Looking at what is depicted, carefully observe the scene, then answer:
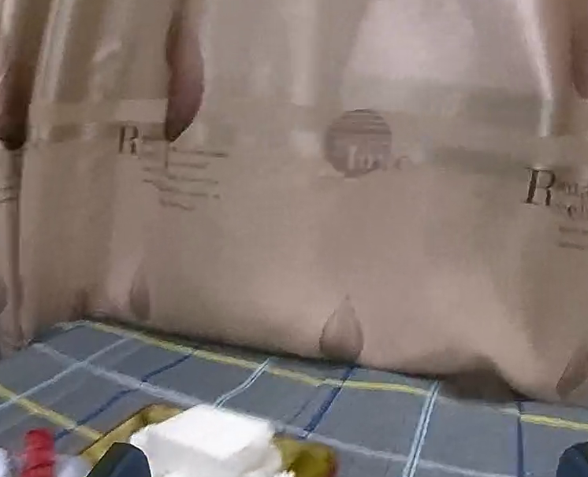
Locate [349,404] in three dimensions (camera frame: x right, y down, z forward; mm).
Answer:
(58, 178, 496)

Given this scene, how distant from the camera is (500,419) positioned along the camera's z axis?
0.459 m

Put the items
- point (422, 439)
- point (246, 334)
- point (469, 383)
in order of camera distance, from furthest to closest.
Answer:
1. point (246, 334)
2. point (469, 383)
3. point (422, 439)

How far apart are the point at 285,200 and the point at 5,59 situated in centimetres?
50.5

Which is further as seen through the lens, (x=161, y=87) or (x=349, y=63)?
(x=161, y=87)

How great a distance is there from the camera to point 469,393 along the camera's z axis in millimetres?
505

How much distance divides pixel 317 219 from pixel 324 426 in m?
0.231

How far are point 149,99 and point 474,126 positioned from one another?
42.6 cm

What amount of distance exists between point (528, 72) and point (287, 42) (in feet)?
0.881

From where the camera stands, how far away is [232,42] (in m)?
0.535

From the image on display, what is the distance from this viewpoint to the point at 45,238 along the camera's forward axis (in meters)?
0.664

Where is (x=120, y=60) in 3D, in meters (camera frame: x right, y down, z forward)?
(-0.254, -0.263, 0.643)

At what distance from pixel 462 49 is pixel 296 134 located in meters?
0.209

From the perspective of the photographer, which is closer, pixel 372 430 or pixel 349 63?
pixel 372 430

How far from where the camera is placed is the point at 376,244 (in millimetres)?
545

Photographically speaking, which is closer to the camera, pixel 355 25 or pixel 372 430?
pixel 372 430

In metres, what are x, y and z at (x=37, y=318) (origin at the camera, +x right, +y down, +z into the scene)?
(-0.410, 0.112, 0.686)

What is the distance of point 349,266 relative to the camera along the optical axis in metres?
0.556

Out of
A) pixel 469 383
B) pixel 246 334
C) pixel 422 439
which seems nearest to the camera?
pixel 422 439

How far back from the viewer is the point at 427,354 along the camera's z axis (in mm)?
530

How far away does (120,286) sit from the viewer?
27.04 inches

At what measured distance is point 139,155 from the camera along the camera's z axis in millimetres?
662

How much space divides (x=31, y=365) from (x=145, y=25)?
47.9 cm
